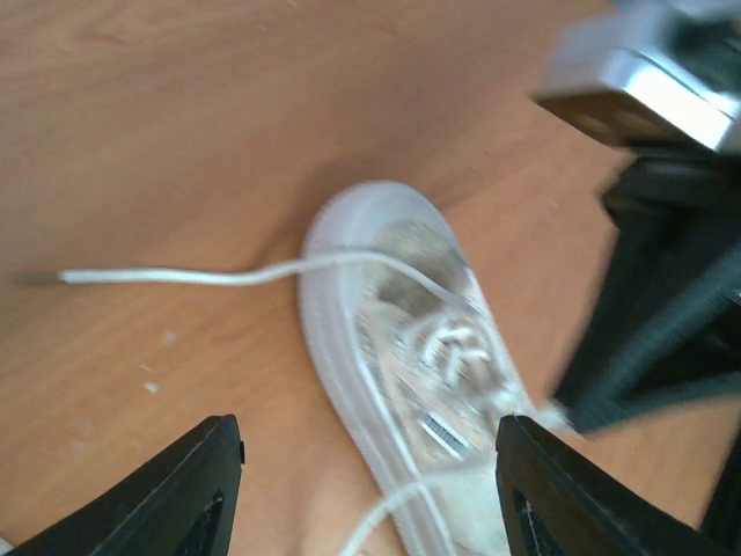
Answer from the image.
### Please say distance from gripper finger tip until the small printed tongue label. Give it in meters. Roughly is fine.
About 0.12 metres straight-line.

### State whether the shoe @ (x=418, y=373) appears left or right of the gripper.
The answer is right.

### What's the distance from my viewpoint to the shoe @ (x=418, y=373) (meters)? Roughly is fine.
0.22 metres or so.

